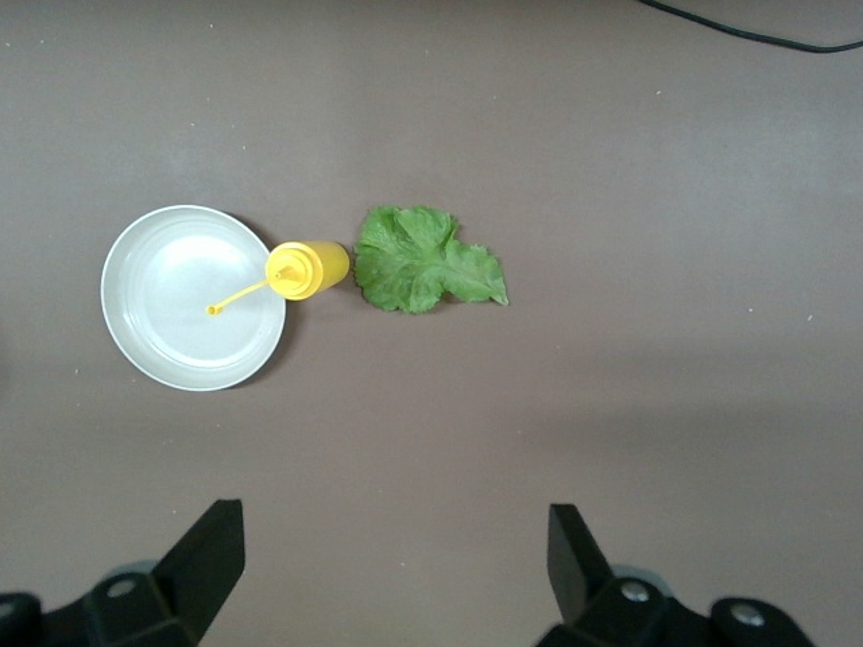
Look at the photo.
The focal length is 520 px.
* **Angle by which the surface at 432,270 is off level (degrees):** 22
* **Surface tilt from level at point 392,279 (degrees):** 4
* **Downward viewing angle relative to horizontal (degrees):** 81
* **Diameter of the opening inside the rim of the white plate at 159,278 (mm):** 184
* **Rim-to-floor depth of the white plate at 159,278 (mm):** 20
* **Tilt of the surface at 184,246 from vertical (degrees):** 84
